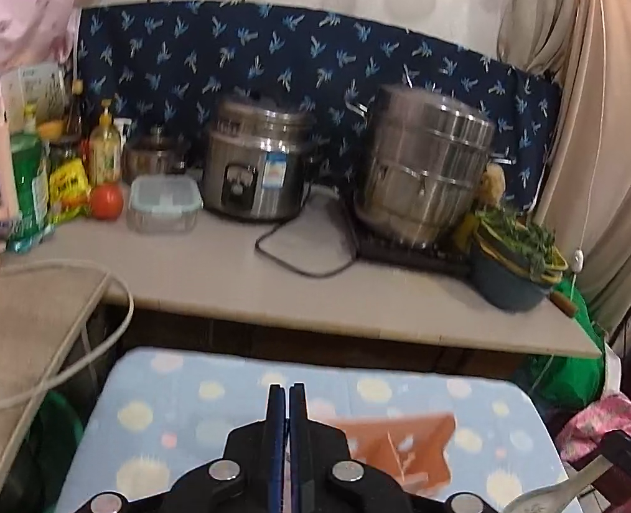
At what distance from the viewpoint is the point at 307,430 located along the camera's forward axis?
0.306ft

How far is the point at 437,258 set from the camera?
81.8 cm

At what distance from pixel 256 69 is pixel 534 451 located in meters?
1.050

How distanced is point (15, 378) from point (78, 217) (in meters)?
0.496

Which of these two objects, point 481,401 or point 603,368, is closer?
point 481,401

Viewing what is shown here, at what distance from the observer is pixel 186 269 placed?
0.647 meters

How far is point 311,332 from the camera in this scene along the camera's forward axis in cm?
67.1

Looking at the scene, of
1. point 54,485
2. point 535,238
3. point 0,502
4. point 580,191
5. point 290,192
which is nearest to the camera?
point 0,502

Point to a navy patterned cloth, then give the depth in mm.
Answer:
(318, 60), 935 mm

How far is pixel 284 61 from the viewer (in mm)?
932

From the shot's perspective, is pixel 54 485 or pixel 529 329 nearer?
pixel 54 485

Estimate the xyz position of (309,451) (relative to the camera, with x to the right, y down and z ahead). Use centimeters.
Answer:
(-0.1, 4.7, 8.4)

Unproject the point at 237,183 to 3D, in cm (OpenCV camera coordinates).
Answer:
(-16.2, -15.4, 78.4)

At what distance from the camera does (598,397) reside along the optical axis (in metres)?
0.871

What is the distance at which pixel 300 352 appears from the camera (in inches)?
27.62

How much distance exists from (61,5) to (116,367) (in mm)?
897

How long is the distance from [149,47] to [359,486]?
3.697 feet

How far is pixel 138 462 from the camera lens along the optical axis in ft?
1.151
